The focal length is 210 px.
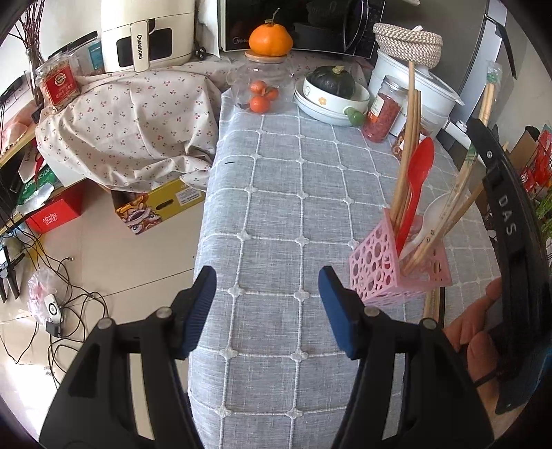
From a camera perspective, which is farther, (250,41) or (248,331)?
(250,41)

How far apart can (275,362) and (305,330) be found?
4.8 cm

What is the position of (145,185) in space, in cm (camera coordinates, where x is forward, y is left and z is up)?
(49.8, 32.2, 8.5)

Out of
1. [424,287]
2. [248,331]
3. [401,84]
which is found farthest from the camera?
[401,84]

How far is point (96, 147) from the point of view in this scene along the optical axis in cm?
36.0

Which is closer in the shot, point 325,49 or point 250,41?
point 250,41

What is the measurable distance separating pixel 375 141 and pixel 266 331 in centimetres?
41.3

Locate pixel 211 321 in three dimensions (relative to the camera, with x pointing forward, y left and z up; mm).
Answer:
(201, 58, -111)

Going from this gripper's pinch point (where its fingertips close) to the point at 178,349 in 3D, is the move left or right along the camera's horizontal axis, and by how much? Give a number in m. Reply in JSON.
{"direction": "left", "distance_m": 0.031}

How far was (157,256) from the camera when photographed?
547mm

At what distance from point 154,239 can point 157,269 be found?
9.6cm

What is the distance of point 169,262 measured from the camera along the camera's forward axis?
21.39 inches

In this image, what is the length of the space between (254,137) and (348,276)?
27.2cm

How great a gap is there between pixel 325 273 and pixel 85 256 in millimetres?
757

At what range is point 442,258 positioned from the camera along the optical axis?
15.1cm

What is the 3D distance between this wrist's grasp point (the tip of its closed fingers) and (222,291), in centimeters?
11.0

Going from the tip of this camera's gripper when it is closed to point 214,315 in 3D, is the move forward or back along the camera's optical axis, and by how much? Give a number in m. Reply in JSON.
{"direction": "forward", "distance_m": 0.074}

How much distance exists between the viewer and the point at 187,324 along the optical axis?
0.231 ft

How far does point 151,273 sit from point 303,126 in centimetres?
53.5

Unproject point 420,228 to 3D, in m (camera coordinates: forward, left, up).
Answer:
(0.179, -0.159, -0.011)

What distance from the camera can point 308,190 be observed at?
0.302 m

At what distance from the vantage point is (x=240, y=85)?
351 millimetres

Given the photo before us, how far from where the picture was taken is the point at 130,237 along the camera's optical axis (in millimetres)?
566

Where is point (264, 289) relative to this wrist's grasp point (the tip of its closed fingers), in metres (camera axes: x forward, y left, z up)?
(0.094, 0.002, -0.045)

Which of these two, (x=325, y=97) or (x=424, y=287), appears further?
(x=325, y=97)

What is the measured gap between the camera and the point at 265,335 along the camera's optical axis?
0.645 ft

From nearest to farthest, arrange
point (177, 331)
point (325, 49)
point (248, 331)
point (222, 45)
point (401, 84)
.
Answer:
point (177, 331) → point (248, 331) → point (401, 84) → point (222, 45) → point (325, 49)
